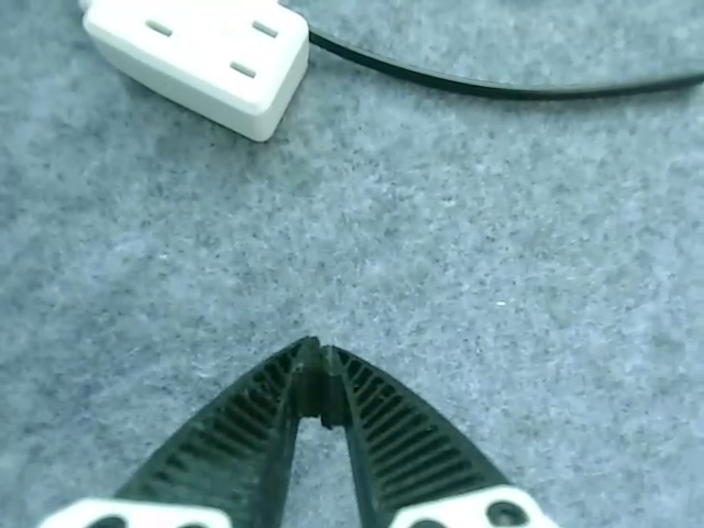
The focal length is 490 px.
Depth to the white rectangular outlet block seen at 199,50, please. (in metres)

About 0.120 metres.

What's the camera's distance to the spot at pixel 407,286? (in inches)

About 5.6 inches.

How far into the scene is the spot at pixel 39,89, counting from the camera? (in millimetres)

About 138 millimetres.

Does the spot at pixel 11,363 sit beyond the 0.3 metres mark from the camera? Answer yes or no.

No.

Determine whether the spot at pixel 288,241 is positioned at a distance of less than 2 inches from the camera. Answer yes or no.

No.

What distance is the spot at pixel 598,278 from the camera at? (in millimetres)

About 146 millimetres.

